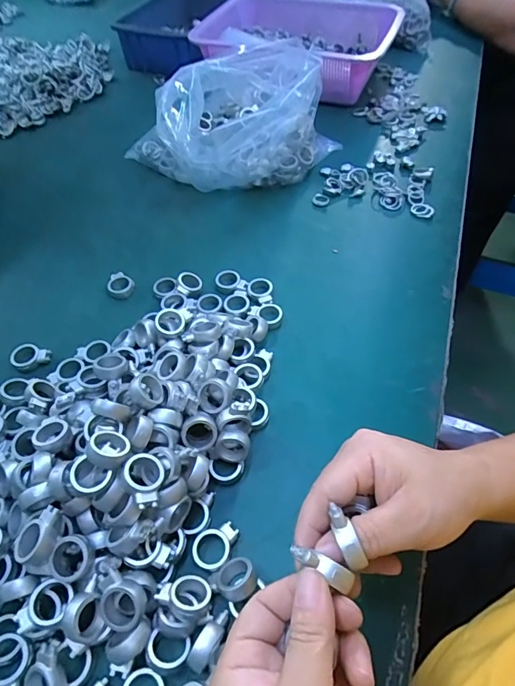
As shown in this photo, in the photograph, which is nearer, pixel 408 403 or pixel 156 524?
pixel 156 524

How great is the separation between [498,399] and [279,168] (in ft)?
3.037

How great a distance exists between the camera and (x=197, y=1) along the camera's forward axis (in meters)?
0.843

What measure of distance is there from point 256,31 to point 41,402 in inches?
28.10

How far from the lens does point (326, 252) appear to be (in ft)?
1.594

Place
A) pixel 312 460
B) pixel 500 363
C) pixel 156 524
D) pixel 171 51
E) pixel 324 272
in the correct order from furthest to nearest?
pixel 500 363 → pixel 171 51 → pixel 324 272 → pixel 312 460 → pixel 156 524

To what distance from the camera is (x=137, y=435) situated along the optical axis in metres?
0.293

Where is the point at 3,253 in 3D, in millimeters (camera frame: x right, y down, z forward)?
(-299, -106, 509)

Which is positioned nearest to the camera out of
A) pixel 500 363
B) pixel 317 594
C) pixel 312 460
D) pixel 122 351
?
pixel 317 594

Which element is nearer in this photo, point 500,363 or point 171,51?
point 171,51

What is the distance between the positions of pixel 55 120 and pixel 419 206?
1.903ft

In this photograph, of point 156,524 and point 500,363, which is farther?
point 500,363

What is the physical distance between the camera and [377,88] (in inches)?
27.49

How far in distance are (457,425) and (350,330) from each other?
296 millimetres

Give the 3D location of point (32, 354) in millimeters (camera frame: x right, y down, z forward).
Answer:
(-210, 11, 405)

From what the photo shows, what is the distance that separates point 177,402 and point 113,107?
2.068ft

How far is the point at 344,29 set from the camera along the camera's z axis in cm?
79.9

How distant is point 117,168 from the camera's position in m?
0.606

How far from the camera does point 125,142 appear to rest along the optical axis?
2.162ft

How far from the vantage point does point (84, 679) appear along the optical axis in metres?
0.258

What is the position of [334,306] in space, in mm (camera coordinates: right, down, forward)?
(78, -37, 439)

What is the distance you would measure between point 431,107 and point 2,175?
0.626 metres

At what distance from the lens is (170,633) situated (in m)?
0.263
